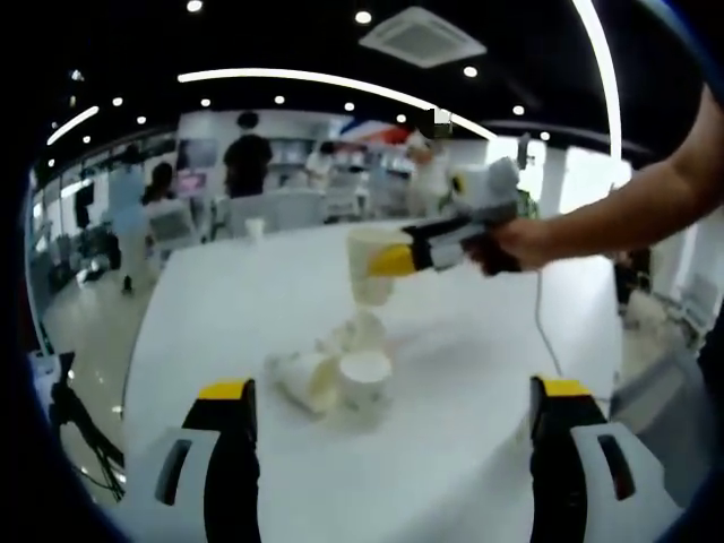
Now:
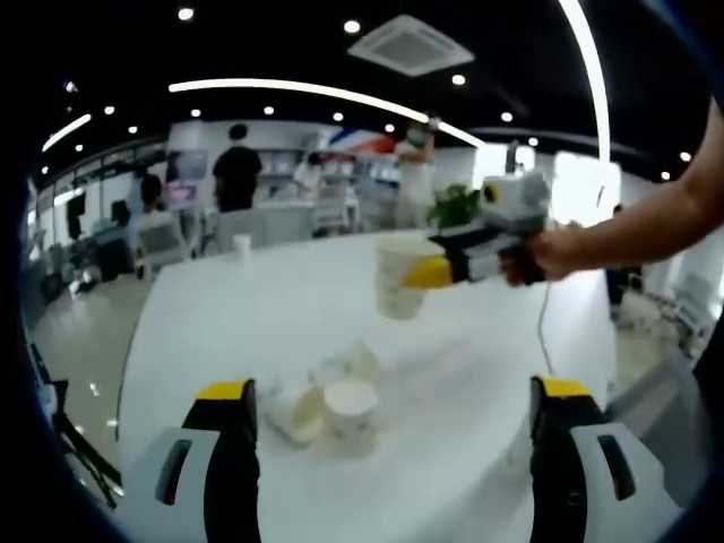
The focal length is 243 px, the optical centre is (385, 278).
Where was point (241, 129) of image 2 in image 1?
[252, 118]
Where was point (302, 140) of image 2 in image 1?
[313, 130]
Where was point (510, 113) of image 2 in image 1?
[522, 107]
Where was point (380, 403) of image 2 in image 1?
[393, 375]
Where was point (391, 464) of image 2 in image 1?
[402, 439]
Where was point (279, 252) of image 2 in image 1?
[292, 237]
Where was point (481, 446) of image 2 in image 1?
[489, 425]
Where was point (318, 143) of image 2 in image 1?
[329, 132]
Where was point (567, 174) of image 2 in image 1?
[578, 170]
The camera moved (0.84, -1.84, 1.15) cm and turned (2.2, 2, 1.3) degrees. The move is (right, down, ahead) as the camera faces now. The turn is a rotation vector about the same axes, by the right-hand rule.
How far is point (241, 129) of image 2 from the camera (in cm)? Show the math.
In image 1: (252, 118)
Lens distortion: too large to triangulate
Depth ≈ 203.3 cm
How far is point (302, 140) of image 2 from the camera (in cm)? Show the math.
In image 1: (313, 130)
Lens distortion: too large to triangulate
Depth ≈ 531.4 cm
